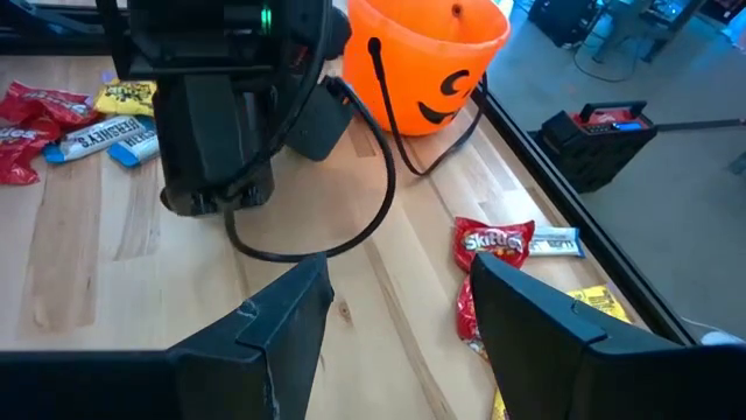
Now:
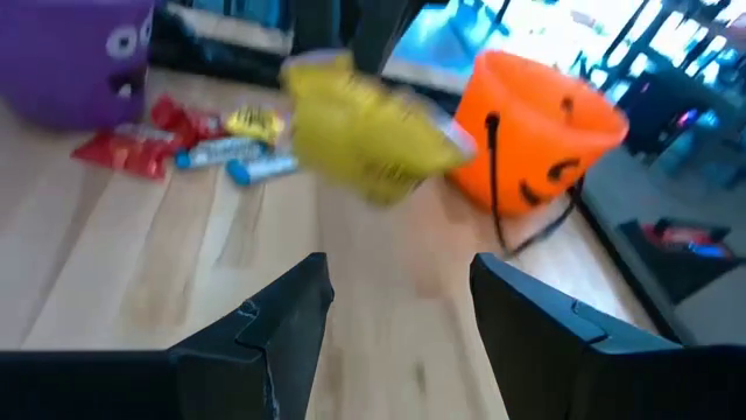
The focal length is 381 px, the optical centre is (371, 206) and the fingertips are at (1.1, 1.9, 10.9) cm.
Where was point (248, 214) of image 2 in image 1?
[144, 197]
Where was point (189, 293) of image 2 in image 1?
[93, 293]
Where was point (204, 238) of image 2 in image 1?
[99, 234]
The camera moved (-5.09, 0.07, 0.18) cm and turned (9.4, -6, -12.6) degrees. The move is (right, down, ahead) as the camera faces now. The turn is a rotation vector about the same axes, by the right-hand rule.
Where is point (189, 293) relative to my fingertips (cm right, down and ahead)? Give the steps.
Same point in image 1: (93, 293)
Lens distortion: small
Corrected for the turn = (93, 293) rotated by (-9.4, 6, 12.6) degrees = (123, 295)
Disparity in x = 123 − 189 = -66 px
Pixels from centre = 123 − 371 = -248 px
Depth = (focal length × move right − pixels from centre × move ahead) / disparity = (381 × (-5.09) − (-248) × 0.18) / (-66) = (-1939.29 − (-44.64)) / (-66) = -1894.65 / (-66) = 28.7 cm
Right of the camera = (x − centre x) × depth / focal length = (189 − 371) × 28.7 / 381 = -13.7 cm
Down from the camera = (y − centre y) × depth / focal length = (293 − 206) × 28.7 / 381 = 6.6 cm
Offset = (right, down, depth) − fingertips = (-13.7, 6.6, 28.7) − (1.1, 1.9, 10.9) = (-14.8, 4.7, 17.8) cm
If I closed now, would that point be between the fingertips? no
